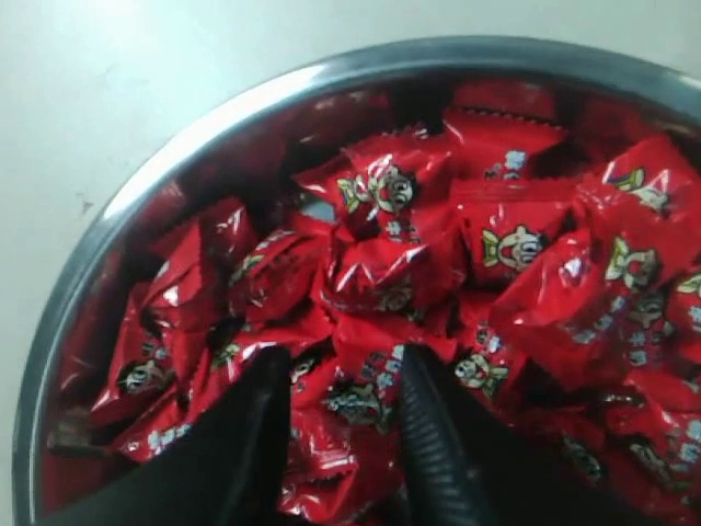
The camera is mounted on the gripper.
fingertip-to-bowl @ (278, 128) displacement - left: 1.7 centimetres / up: 5.0 centimetres / forward: 4.1 centimetres
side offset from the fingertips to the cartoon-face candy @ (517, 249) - right: 4.1 centimetres
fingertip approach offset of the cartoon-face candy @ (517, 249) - 1.9 centimetres
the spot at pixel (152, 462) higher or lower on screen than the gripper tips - lower
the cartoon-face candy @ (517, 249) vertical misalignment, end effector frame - up: 2.4 centimetres
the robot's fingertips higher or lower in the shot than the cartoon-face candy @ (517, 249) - lower
